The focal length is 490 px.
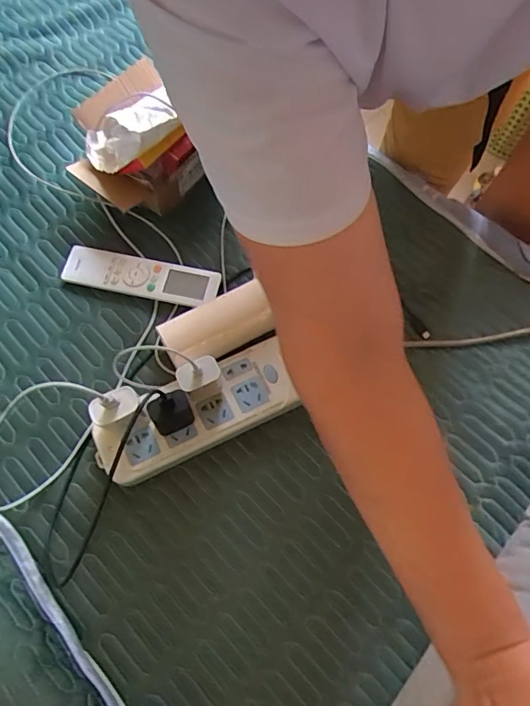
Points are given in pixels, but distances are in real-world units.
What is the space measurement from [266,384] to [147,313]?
0.569 feet

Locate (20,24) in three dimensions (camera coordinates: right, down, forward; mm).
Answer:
(-398, -536, 800)

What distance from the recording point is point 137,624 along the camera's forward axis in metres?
0.47

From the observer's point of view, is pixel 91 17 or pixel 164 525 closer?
pixel 164 525

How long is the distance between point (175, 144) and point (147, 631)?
53.4 centimetres

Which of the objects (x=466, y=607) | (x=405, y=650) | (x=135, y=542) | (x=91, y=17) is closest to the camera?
(x=466, y=607)

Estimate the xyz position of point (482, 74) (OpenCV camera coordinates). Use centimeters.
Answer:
(12.2, -15.7, 27.6)

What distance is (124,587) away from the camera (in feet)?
1.58

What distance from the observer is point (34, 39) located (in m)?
0.79

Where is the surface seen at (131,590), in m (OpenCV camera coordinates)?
(-0.131, 0.233, 0.481)

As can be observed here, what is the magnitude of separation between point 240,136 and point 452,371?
0.42 metres

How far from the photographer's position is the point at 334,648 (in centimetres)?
46.4

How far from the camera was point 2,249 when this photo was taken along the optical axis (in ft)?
2.08

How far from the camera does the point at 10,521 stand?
50.1 cm

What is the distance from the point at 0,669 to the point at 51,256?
458 mm

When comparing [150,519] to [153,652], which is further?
[150,519]

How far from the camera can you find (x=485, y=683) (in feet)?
0.98

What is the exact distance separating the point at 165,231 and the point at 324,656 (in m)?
0.51

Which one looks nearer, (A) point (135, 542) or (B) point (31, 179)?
(A) point (135, 542)

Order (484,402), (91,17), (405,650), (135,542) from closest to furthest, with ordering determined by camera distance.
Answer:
(405,650)
(135,542)
(484,402)
(91,17)

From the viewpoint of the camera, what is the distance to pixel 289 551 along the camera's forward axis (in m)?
0.49

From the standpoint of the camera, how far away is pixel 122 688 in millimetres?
451

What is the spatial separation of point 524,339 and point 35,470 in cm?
59.5
